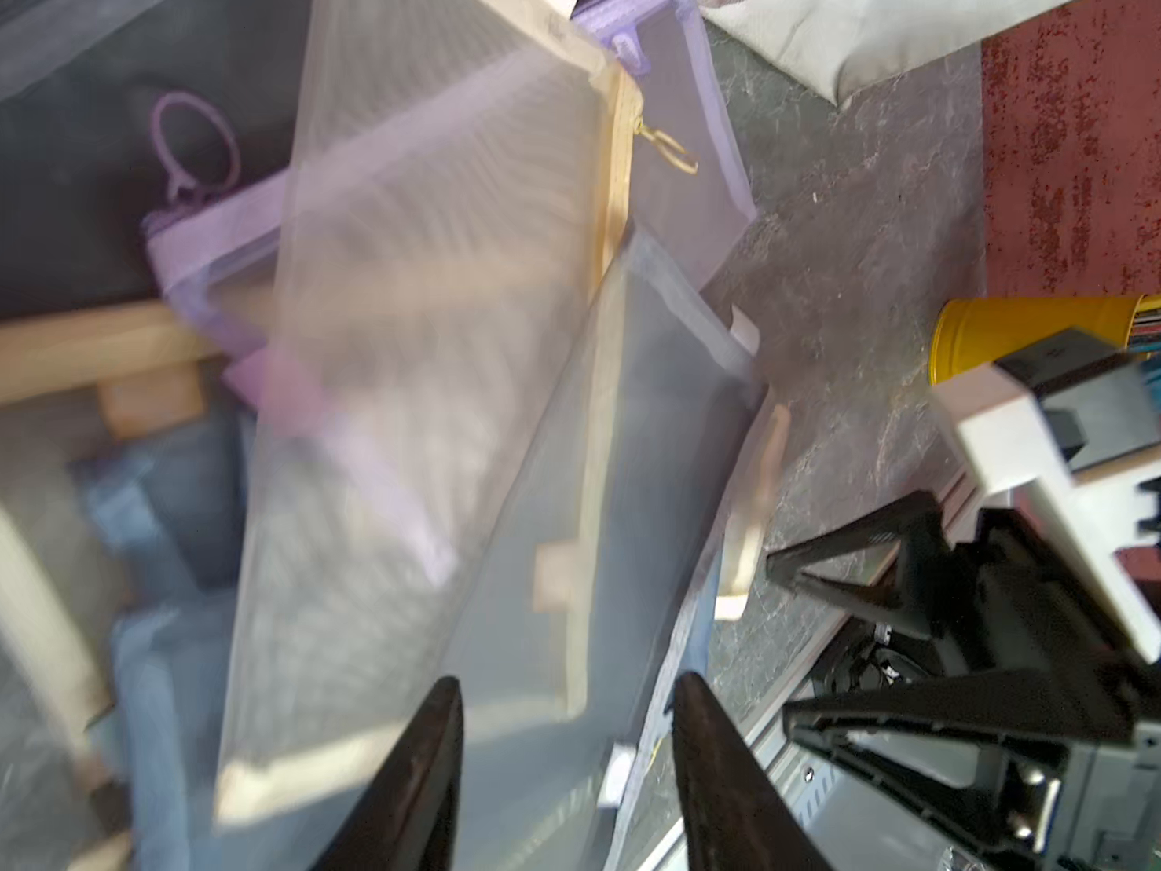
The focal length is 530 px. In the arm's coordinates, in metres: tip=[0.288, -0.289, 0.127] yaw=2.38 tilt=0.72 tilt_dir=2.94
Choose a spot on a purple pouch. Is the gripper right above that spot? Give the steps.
Purple pouch: pixel (645, 20)
Going straight down, the gripper lands at: (418, 561)
Error right in the image ≈ 0.111 m
Error up in the image ≈ 0.183 m
Image right, in the arm's axes = (cos(yaw), sin(yaw)) = (cos(2.38), sin(2.38)) = (-0.724, 0.690)
Image up, in the arm's axes = (-sin(yaw), cos(yaw)) = (-0.690, -0.724)
Move = error right × image right + error up × image up = 0.111 × (-0.724, 0.690) + 0.183 × (-0.690, -0.724) = (-0.207, -0.056) m
Goal = tip + move = (0.288, -0.289) + (-0.207, -0.056) = (0.081, -0.345) m
Distance to move = √((-0.207)² + (-0.056)²) = 0.214 m
Lined up (within 0.02 m)? 0.214 ≥ 0.02, so no
